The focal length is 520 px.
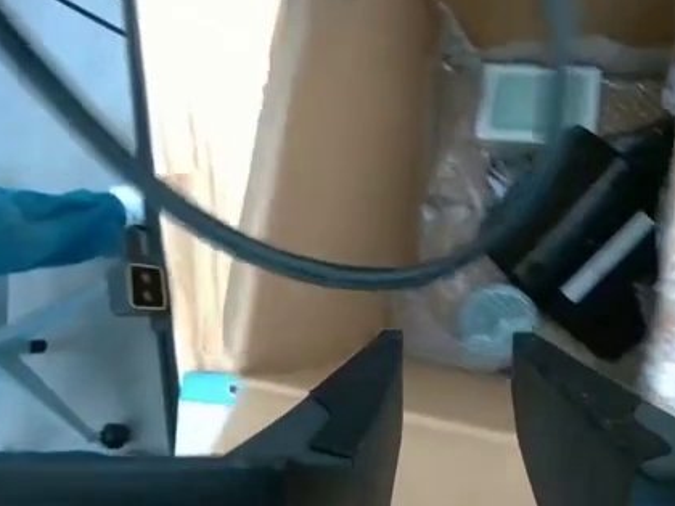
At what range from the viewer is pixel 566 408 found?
0.071 metres

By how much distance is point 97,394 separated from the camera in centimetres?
143.3

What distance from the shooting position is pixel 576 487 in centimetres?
6.9

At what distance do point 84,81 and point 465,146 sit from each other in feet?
4.947

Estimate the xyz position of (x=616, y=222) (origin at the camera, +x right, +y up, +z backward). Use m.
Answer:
(0.200, 0.022, -0.351)

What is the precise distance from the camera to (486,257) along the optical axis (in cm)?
40.5

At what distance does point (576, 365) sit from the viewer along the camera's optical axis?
8.2cm

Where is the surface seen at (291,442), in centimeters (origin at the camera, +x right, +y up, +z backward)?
(-0.5, -2.2, -6.1)

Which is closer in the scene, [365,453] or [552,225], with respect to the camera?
[365,453]

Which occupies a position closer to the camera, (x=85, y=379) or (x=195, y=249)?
(x=195, y=249)

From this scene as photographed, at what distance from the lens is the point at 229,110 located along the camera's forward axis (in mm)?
549

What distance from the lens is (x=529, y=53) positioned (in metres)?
0.418

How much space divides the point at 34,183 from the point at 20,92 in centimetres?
30.6

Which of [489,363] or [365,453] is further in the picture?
[489,363]

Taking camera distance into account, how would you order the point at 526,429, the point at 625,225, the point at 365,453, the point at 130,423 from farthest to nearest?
the point at 130,423
the point at 625,225
the point at 526,429
the point at 365,453

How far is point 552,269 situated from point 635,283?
0.060 meters

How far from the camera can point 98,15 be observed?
164.3cm

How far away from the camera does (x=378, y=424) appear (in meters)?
0.070

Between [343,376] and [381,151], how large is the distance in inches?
11.33

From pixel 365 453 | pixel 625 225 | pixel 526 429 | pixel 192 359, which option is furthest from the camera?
pixel 192 359

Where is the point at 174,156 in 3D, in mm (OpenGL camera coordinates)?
(-166, 100, -566)

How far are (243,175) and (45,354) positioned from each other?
4.113 ft

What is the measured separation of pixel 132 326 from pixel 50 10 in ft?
3.390
